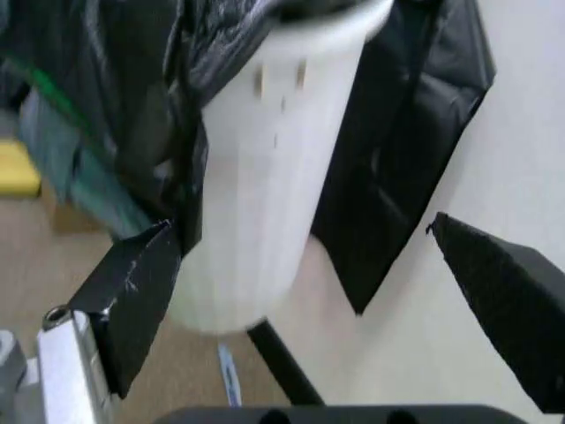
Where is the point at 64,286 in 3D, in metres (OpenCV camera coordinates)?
(-0.350, 0.089, 0.460)

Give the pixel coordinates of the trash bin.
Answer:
(265, 177)

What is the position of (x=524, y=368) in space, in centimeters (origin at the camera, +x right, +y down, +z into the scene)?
(6.7, 3.1, 7.6)

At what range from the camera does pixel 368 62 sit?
41.8cm

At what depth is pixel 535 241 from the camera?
313mm

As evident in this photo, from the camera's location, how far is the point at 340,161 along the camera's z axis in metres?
0.450

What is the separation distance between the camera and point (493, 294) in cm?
8.6

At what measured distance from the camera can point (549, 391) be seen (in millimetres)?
70

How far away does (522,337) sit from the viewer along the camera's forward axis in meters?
0.077

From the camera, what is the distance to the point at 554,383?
0.069 metres

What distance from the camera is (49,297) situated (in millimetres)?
438
